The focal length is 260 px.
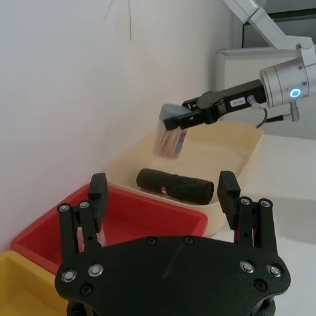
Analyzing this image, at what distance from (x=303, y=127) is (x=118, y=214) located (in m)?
0.755

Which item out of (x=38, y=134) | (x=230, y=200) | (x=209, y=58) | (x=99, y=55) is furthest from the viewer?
(x=209, y=58)

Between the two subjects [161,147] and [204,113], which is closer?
[204,113]

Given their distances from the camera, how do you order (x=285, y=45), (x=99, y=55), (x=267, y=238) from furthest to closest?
(x=99, y=55) > (x=285, y=45) > (x=267, y=238)

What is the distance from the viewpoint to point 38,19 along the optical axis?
1.166 ft

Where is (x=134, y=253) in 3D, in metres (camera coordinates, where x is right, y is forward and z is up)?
(-0.010, 0.112, -0.042)

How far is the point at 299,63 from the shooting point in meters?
0.325

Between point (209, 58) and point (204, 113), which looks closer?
point (204, 113)

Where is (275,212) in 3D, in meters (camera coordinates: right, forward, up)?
(0.224, 0.497, -0.104)

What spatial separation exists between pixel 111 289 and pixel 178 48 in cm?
72.5

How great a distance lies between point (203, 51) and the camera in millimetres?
884

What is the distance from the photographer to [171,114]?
380mm

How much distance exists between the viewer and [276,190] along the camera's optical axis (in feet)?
1.828

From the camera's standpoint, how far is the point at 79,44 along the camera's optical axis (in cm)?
42.8

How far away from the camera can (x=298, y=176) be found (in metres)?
0.593

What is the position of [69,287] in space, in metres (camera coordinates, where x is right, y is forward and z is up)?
(-0.034, 0.100, -0.050)

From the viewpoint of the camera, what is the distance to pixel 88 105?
472mm

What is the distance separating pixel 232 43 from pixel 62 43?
94.2cm

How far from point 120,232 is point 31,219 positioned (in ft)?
0.507

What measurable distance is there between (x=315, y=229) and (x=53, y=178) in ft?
1.502

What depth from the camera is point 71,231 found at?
0.140 metres

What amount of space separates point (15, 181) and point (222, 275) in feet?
1.154
